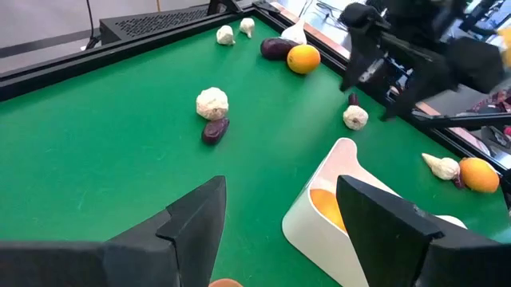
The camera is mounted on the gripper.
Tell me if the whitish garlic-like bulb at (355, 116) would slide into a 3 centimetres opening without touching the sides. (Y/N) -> N
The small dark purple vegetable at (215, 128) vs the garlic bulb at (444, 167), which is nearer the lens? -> The small dark purple vegetable
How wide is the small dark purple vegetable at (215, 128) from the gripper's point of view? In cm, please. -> 2.7 centimetres
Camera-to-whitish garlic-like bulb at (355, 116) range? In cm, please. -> 48.2 centimetres
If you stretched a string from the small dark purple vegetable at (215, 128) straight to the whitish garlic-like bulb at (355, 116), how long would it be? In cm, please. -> 27.6 centimetres
